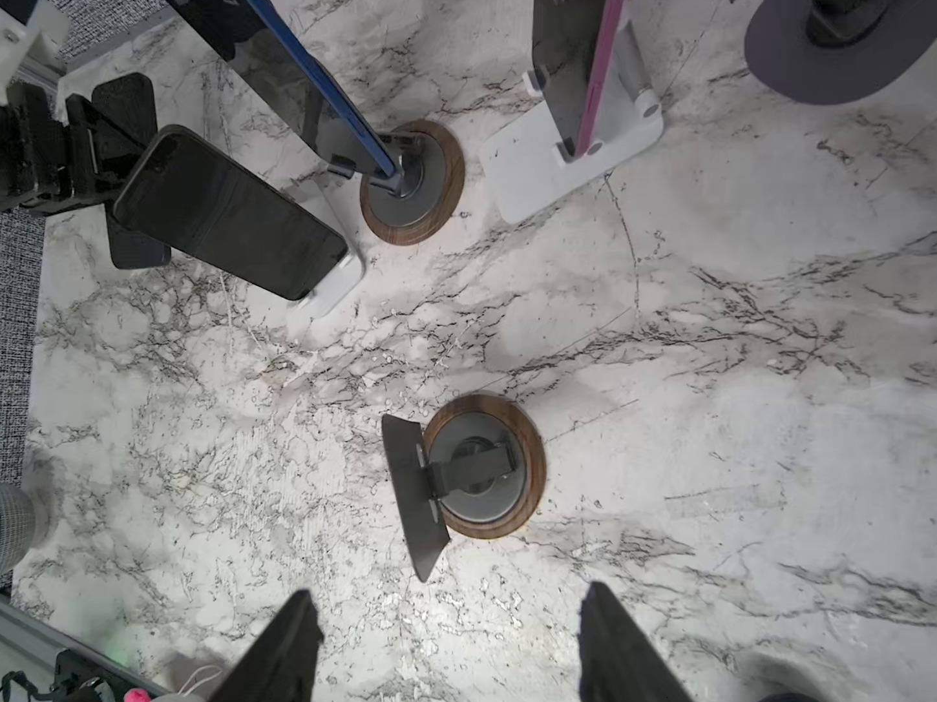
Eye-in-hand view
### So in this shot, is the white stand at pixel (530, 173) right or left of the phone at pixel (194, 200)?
right

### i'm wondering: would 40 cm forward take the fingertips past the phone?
yes

